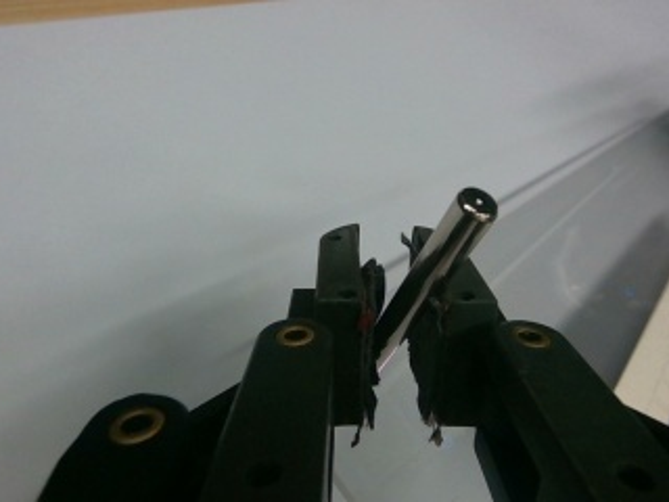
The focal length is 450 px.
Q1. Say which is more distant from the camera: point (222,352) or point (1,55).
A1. Farther: point (1,55)

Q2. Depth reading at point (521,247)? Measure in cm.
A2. Its depth is about 20.6 cm.

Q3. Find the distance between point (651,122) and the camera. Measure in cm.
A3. The camera is 30.3 cm from point (651,122).

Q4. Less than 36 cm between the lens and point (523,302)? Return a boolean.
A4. true

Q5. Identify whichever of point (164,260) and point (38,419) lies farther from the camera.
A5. point (164,260)

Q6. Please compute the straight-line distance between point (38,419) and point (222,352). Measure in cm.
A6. 5.2 cm

